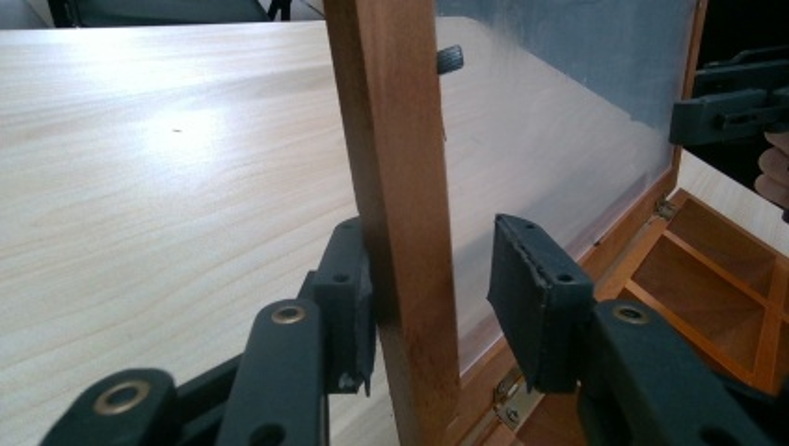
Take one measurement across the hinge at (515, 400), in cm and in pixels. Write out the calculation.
Real size ≈ 1.1 cm
Edges: (499, 384), (529, 414)
Apparent size = √((529 - 499)² + (414 - 384)²) = 42 px
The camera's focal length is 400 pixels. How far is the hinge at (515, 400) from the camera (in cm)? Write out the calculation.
Distance = focal length · real size / apparent size = 400 · 1.1 / 42 = 10.5 cm
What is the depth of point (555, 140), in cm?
13.2
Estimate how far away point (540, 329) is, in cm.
7.2
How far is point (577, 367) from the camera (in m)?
0.071
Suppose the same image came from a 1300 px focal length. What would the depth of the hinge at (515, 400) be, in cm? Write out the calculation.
Distance = focal length · real size / apparent size = 1300 · 1.1 / 42 = 34.0 cm
